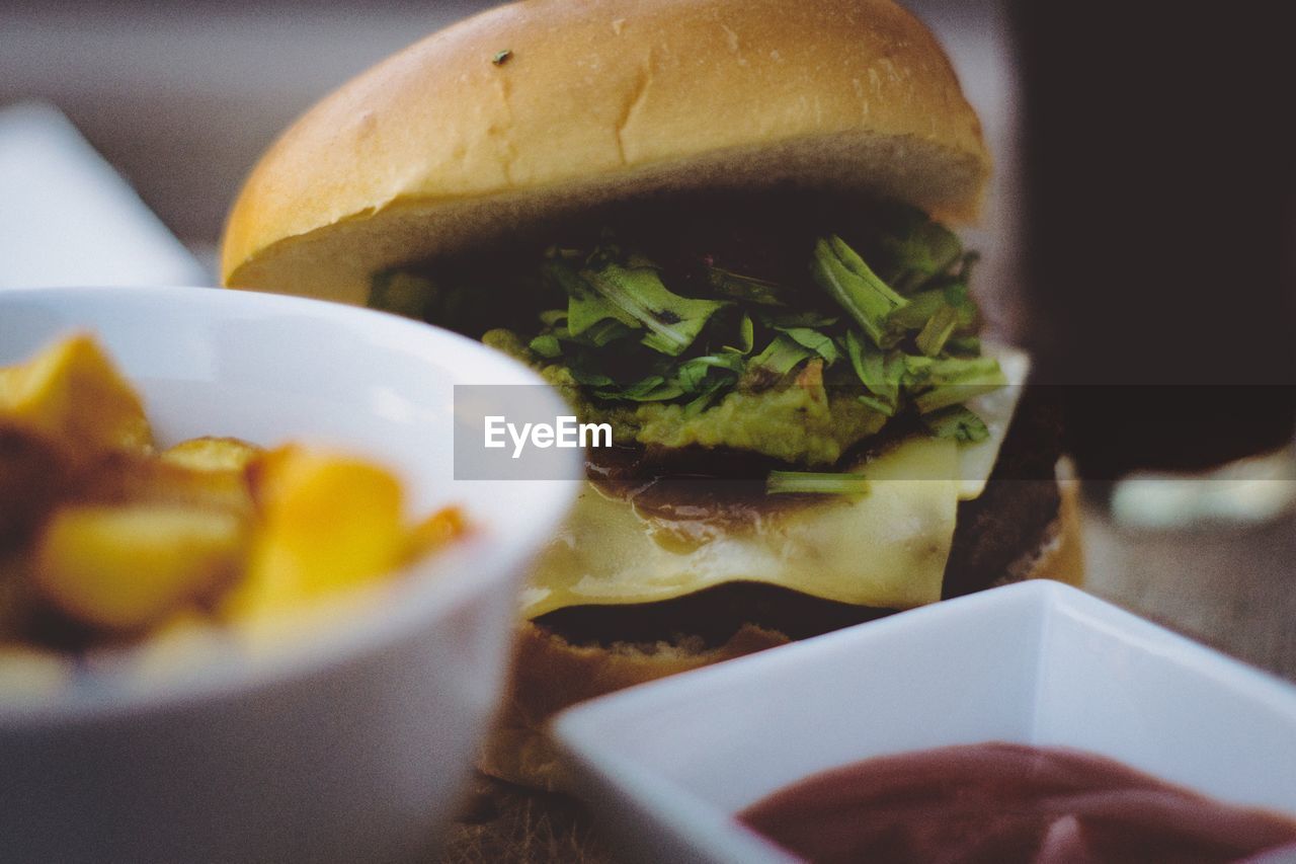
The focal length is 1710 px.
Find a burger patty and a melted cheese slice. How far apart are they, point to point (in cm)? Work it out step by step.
Burger patty: pixel (808, 617), depth: about 26.6 cm
Melted cheese slice: pixel (791, 540), depth: about 26.2 cm
Gap in the image plane: about 1.2 cm
Depth gap = 26.6 - 26.2 = 0.4 cm
Straight-line distance = sqrt(gap in the image plane^2 + depth gap^2) = sqrt(1.2^2 + 0.4^2) = 1.3 cm
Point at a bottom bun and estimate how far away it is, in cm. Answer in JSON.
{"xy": [649, 661], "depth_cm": 25.8}
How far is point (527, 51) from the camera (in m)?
0.270
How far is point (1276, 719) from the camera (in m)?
0.208
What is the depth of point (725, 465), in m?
0.265
